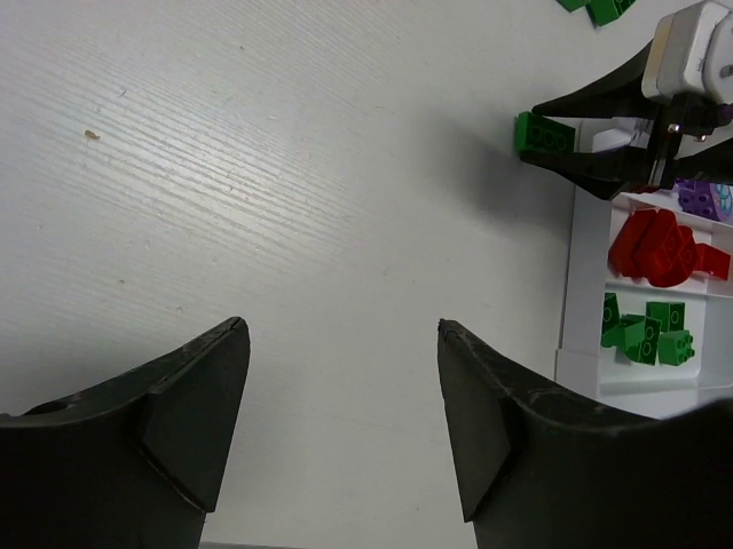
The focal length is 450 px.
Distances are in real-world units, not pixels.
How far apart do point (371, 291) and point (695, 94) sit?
0.700 ft

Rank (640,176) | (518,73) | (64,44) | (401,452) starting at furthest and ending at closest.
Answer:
1. (518,73)
2. (401,452)
3. (640,176)
4. (64,44)

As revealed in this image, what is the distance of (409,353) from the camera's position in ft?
1.12

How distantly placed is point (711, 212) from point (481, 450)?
0.55 m

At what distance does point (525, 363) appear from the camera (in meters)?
0.40

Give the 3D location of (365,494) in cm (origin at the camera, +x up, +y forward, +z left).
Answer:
(-16.0, 33.1, -0.6)

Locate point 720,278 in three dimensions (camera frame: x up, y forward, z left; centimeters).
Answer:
(0.0, 51.6, -42.2)

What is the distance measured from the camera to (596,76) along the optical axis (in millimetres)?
429

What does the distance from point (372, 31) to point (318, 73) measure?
0.06 metres

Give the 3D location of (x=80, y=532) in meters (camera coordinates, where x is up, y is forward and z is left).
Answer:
(-0.038, 0.066, 0.041)

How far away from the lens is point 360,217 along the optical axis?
1.037 ft

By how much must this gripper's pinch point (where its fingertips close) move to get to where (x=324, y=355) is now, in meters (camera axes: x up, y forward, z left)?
(-0.036, 0.159, 0.017)

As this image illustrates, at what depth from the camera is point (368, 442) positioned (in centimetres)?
32.9

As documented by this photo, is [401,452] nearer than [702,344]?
Yes

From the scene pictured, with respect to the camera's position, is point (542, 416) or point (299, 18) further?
point (299, 18)

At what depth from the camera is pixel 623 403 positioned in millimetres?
471

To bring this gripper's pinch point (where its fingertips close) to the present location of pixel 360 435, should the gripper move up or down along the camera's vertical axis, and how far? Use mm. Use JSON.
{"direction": "down", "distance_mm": 97}

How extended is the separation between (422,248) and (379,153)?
0.254ft

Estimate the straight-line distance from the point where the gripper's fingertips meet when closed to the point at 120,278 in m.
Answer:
0.16

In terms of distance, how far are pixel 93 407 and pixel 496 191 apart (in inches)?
13.94

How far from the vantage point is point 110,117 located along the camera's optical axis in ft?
0.79

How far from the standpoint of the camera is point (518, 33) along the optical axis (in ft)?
1.24

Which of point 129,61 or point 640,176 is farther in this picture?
point 640,176

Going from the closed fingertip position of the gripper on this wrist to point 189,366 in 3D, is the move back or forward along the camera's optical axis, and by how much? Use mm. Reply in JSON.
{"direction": "back", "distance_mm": 50}

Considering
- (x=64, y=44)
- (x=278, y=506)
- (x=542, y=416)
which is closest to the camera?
(x=542, y=416)

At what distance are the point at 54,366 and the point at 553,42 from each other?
0.46m

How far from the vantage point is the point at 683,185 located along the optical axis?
0.47 m
